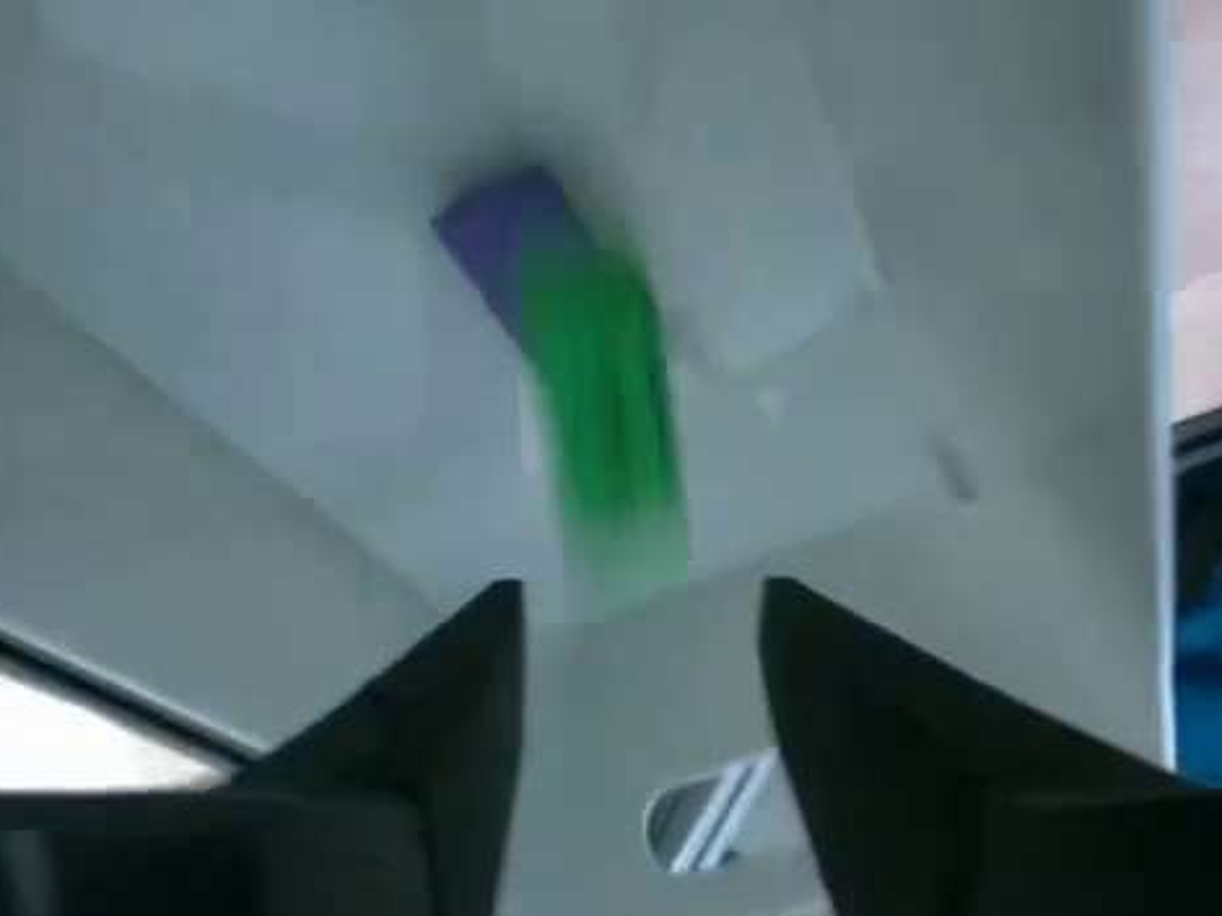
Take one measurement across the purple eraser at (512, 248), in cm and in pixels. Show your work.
Physical span: about 2.1 cm
Edges: (471, 278), (570, 208)
Span in the image = sqrt((570 - 471)^2 + (278 - 208)^2) = 121 px
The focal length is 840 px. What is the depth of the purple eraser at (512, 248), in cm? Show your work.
Distance = focal length * physical span / span in the image = 840 * 2.1 / 121 = 14.6 cm
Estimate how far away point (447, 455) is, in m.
0.183
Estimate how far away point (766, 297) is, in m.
0.159
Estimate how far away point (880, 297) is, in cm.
16.1
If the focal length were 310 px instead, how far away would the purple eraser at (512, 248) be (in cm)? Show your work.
Distance = focal length * physical span / span in the image = 310 * 2.1 / 121 = 5.4 cm
